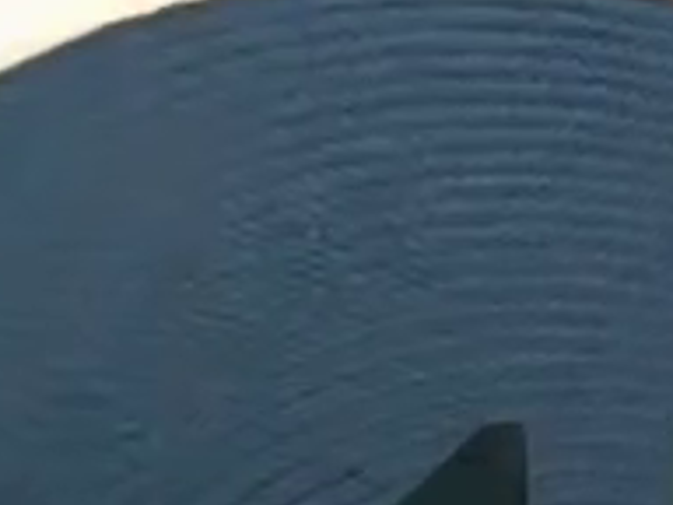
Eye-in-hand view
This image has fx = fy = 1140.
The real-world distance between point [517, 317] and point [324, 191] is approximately 0.04 metres.
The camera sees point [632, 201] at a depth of 0.22 metres.
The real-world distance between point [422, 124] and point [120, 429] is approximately 0.08 metres.
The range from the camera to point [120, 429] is 0.20 metres.
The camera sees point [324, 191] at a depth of 0.21 metres.
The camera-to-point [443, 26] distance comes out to 0.23 metres.
